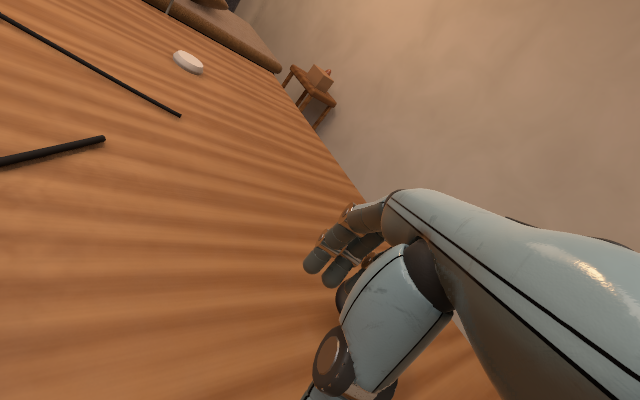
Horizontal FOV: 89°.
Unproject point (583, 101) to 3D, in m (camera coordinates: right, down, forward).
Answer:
(1.350, -0.505, 1.659)

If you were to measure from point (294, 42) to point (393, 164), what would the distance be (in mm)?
1834

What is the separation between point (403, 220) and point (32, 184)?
0.497m

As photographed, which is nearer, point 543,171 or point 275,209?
point 275,209

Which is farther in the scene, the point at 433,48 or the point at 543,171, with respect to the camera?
the point at 433,48

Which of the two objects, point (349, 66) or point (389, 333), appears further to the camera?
point (349, 66)

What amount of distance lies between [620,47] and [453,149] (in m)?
0.894

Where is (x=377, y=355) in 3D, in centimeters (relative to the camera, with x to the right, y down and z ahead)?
(1.8, 5.0, 10.3)

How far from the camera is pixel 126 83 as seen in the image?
72.4 centimetres

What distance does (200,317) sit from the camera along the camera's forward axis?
0.431 meters

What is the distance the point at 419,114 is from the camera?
226.2 cm

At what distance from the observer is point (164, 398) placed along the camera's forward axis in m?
0.339

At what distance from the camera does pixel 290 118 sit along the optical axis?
4.246 feet

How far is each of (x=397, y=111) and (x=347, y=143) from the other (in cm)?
47.8

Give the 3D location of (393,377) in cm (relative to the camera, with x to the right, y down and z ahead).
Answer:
(2.4, 5.9, 10.7)

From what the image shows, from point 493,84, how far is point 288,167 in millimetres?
1644

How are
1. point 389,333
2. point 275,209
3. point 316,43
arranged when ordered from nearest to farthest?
point 389,333, point 275,209, point 316,43

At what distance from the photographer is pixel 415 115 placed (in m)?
2.281

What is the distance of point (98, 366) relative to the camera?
32.3 centimetres

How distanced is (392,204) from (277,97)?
1339 mm

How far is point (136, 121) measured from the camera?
25.50 inches

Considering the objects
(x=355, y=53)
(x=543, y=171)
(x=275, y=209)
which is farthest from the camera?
(x=355, y=53)

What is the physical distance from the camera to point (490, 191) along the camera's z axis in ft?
6.204
